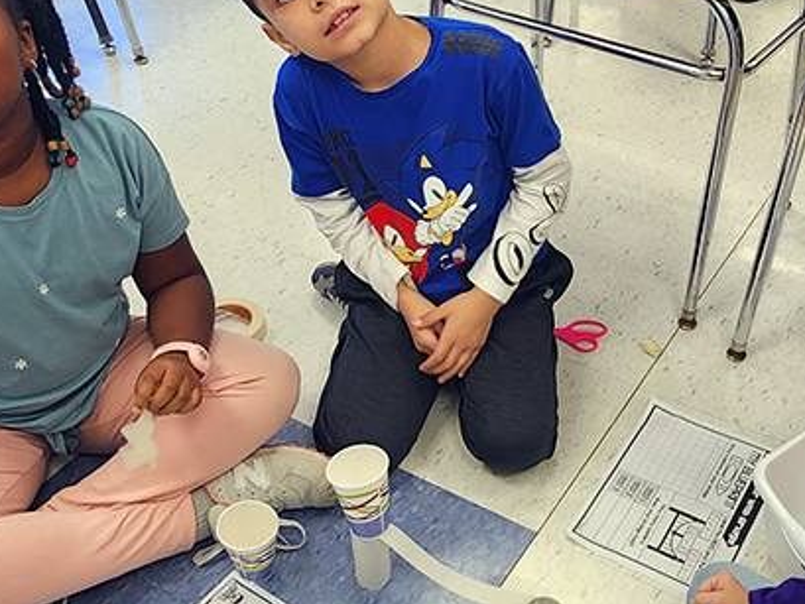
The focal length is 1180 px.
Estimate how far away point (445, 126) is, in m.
1.337
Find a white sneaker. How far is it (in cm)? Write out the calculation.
Position in the image: (276, 481)
Opposite edges: (205, 486), (327, 479)
Apparent span = sqrt((327 - 205)**2 + (486 - 479)**2) = 122 px
Actual span ~ 14.4 cm
Depth = focal length * actual span / apparent span = 1180 * 14.4 / 122 = 139.3 cm
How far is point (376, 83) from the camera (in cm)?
131.7
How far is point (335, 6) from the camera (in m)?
1.214
